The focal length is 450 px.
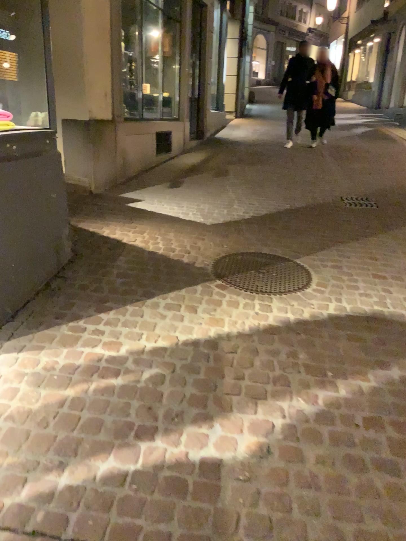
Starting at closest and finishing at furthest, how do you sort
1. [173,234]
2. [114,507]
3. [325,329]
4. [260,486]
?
[114,507] → [260,486] → [325,329] → [173,234]

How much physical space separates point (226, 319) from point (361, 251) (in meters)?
1.59

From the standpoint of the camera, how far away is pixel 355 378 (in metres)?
2.11

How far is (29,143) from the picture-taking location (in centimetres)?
260

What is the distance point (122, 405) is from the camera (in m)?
1.88

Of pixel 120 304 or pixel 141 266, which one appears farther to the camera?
pixel 141 266

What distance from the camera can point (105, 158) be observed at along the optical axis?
493 centimetres

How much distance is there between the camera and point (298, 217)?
4352 mm

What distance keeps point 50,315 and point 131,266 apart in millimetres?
756

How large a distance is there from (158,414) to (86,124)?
12.1ft

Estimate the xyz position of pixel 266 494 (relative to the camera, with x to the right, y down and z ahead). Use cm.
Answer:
(22, 77, 150)

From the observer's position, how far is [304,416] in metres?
1.85

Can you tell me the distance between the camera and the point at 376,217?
441 cm

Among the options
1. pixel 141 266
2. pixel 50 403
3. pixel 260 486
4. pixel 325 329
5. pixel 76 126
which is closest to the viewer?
pixel 260 486

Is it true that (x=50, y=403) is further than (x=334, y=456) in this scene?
Yes

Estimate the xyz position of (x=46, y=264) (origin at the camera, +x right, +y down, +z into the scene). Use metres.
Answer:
(-0.99, 0.00, 2.86)

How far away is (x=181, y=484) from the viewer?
1.53 m

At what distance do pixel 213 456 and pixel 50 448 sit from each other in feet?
1.96

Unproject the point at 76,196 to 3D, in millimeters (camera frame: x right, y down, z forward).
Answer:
(-1280, -691, 4562)

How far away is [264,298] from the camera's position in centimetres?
280

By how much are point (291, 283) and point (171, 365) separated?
1.20 metres

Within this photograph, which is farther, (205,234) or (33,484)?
(205,234)

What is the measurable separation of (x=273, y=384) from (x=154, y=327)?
0.72m
